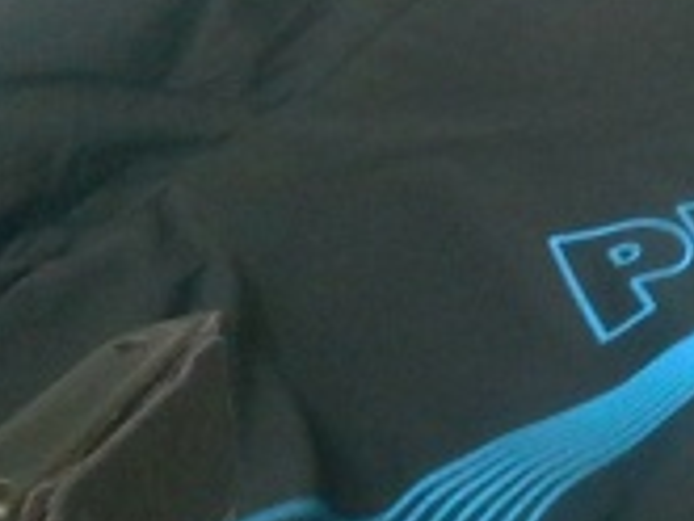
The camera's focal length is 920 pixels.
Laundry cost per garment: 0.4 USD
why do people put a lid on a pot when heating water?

It traps heat and steam, so the water boils faster.

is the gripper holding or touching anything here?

I can't tell, since the brownish-grey piece at the lower left may be part of the gripper and nothing is clearly held in it.

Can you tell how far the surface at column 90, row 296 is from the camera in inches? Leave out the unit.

9.0

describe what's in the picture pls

A blurry close-up of dark, creased fabric with a blue outlined letter P and wavy blue stripes at the right, plus a brownish-grey angular piece at the lower left.

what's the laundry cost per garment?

0.4 USD

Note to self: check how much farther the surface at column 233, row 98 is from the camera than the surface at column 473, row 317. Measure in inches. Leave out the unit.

2.9

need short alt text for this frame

Dark wrinkled fabric with blue printed lettering and flowing blue stripes.

